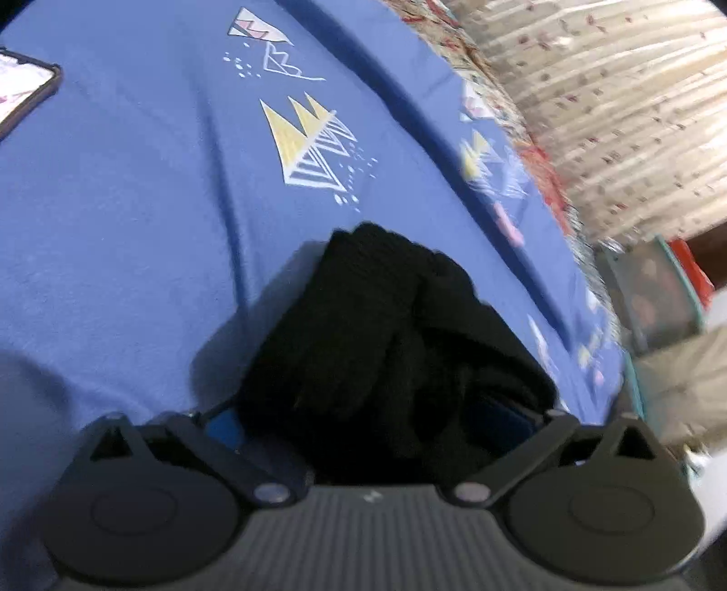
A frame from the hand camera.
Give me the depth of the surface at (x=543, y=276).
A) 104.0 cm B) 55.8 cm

B

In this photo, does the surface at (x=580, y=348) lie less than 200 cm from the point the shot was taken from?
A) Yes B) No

A

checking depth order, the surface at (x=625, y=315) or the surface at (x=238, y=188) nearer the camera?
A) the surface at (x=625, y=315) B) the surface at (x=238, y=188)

B

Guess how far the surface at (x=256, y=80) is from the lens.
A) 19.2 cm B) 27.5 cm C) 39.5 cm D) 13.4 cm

A

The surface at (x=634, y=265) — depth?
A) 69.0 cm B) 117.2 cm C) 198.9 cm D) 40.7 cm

B

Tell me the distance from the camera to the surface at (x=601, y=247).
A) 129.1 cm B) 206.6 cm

A

